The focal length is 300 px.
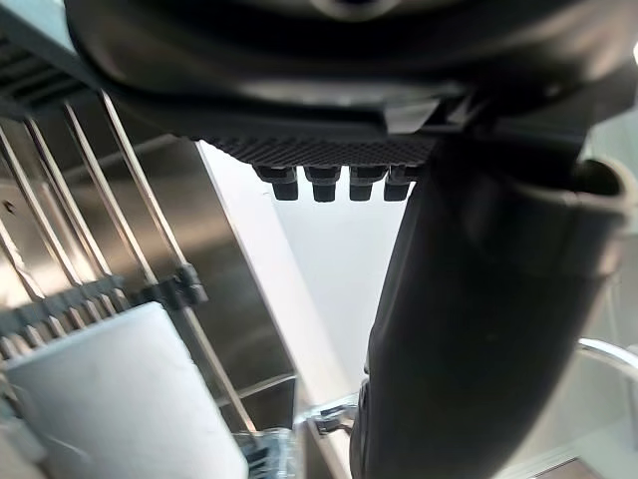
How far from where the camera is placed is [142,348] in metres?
0.161

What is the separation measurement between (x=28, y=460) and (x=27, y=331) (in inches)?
3.26

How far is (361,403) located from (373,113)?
7.7cm

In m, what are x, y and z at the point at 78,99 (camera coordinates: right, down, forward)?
(-0.195, -0.119, 0.220)

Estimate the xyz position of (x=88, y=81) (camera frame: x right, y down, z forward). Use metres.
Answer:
(-0.183, -0.130, 0.215)

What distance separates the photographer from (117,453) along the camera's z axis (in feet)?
0.450

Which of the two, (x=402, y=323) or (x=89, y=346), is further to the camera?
(x=89, y=346)

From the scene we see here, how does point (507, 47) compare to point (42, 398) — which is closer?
point (507, 47)

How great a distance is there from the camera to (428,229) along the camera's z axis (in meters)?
0.052

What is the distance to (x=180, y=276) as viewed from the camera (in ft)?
0.824

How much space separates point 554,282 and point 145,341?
18.8 cm

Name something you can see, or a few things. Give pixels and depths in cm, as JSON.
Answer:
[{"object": "cup", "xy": [110, 398], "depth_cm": 14.1}]

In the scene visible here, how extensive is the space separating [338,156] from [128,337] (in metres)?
0.158

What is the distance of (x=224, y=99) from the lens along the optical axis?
0.149 feet

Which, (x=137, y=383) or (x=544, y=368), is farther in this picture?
(x=137, y=383)

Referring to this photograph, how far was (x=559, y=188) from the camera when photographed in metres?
0.043

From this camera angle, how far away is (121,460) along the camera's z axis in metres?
0.138

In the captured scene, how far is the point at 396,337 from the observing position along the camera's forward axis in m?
0.060
